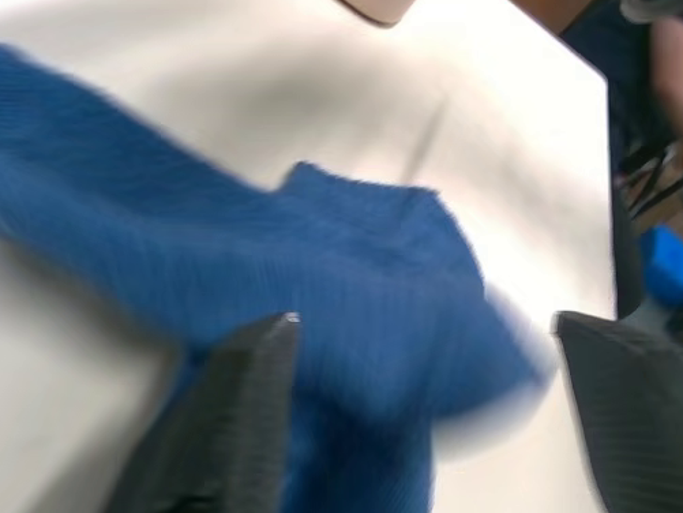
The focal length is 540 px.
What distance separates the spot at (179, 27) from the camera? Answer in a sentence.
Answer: That's 24.0 cm.
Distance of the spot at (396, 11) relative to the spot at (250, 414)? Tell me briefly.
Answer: 34.5 cm
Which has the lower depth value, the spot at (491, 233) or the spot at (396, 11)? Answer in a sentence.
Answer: The spot at (491, 233) is closest.
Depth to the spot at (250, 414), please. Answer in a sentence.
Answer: Its depth is about 6.9 cm.
